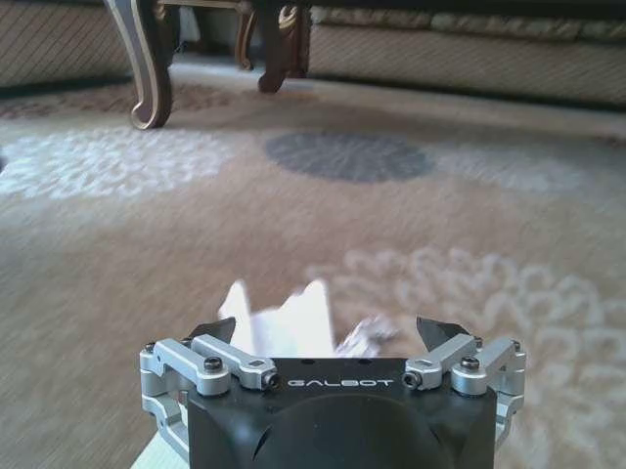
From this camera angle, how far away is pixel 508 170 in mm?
798

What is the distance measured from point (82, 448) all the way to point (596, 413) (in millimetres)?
359

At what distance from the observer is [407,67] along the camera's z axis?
1.71m

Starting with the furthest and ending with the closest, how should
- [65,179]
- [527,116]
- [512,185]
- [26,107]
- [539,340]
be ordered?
1. [527,116]
2. [26,107]
3. [512,185]
4. [65,179]
5. [539,340]

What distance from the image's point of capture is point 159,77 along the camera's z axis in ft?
2.86

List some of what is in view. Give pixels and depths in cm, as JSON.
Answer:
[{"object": "paper", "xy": [279, 321], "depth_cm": 35.0}]

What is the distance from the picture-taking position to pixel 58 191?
1.886 ft

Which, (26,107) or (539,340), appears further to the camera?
(26,107)

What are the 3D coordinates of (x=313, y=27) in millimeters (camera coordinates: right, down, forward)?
(23, -968, 1757)

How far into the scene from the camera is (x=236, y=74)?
74.50 inches

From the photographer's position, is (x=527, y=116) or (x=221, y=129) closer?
(x=221, y=129)

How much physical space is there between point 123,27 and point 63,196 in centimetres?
48.4

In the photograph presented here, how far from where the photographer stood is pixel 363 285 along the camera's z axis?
40.9cm

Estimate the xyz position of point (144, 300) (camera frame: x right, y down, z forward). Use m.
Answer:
(-0.158, 0.061, 0.368)

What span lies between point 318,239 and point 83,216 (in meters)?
0.32

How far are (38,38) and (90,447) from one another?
1297 millimetres

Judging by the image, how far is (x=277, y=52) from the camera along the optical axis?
4.763ft

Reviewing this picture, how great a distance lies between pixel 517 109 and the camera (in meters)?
1.51
